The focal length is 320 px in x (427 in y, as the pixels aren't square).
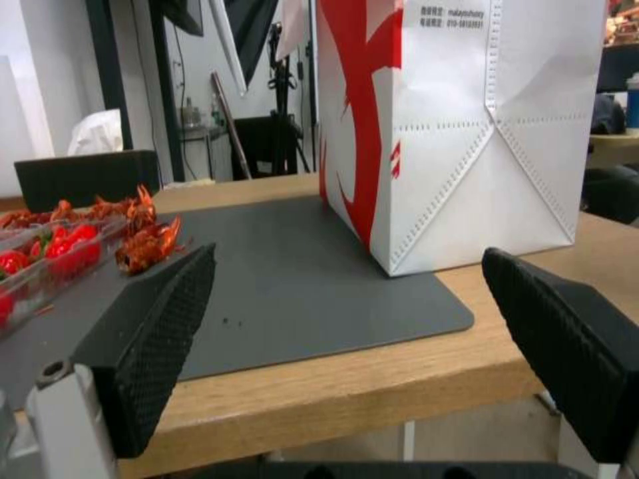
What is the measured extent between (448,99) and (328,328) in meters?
0.165

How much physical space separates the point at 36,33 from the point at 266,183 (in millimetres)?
562

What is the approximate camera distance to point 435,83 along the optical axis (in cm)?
25.1

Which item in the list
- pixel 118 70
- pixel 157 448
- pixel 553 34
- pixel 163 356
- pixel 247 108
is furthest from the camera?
pixel 247 108

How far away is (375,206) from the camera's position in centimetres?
29.0

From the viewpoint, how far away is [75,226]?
40.6 cm

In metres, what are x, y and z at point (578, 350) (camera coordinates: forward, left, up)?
(0.078, -0.063, -0.020)

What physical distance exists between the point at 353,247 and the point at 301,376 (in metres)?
0.176

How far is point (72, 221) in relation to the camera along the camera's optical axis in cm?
43.2

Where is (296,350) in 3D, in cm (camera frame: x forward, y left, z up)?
(20.5, 1.6, -5.3)

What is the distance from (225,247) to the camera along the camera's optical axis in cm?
38.5

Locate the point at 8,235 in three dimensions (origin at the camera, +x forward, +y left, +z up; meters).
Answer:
(0.393, 0.384, 0.004)

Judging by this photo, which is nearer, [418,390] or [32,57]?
[418,390]

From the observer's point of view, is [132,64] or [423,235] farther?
[132,64]

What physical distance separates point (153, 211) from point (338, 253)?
302mm

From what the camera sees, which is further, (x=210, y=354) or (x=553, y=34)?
(x=553, y=34)

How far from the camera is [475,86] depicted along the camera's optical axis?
259 millimetres

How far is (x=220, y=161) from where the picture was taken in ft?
7.696

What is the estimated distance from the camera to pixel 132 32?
3.376ft

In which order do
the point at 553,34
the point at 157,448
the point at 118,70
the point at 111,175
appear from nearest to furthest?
the point at 157,448 → the point at 553,34 → the point at 111,175 → the point at 118,70

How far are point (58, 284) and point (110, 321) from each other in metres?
0.295

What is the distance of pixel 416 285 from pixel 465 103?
0.118 m

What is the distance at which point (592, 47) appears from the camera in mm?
275
